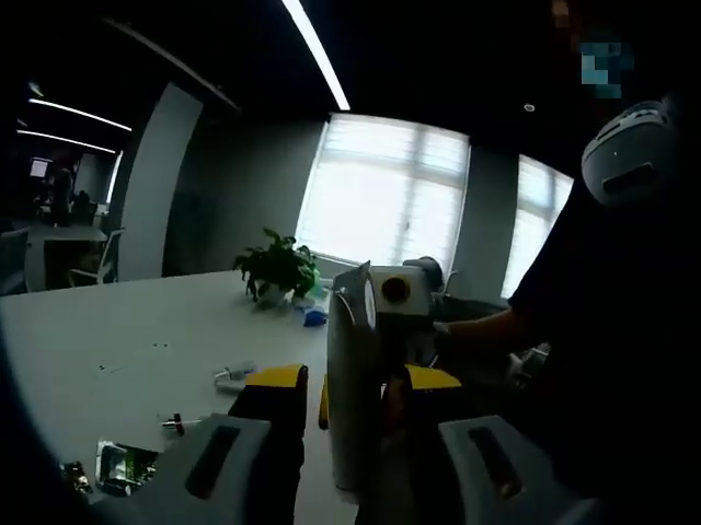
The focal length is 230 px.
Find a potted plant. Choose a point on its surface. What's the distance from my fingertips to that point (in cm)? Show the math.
Where the fingertips would meet: pixel (350, 352), depth ≈ 12.4 cm
Potted plant: pixel (283, 268), depth ≈ 100.5 cm
Ahead = object depth - fingertip depth = 100.5 - 12.4 = 88.1 cm
Right of the fingertips ≈ -32.1 cm
Down from the fingertips ≈ -2.5 cm
Distance = √(ahead² + right² + down²) = √(88.1² + (-32.1)² + (-2.5)²) = 93.8 cm
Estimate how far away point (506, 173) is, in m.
2.14
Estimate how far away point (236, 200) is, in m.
2.67
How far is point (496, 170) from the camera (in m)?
2.16
